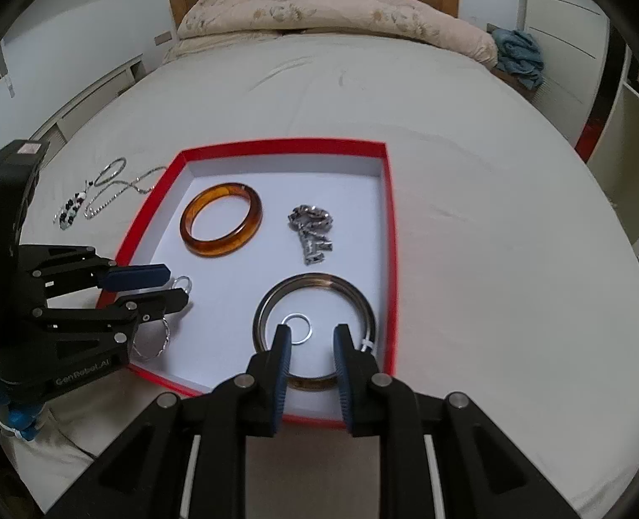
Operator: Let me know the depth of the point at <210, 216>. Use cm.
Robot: 21.5 cm
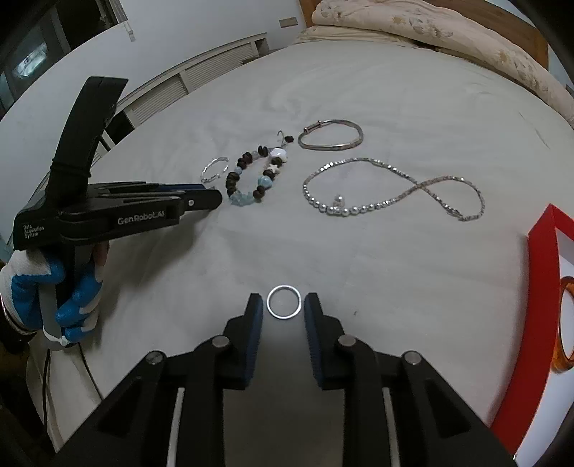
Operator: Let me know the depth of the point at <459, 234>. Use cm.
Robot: 11.6 cm
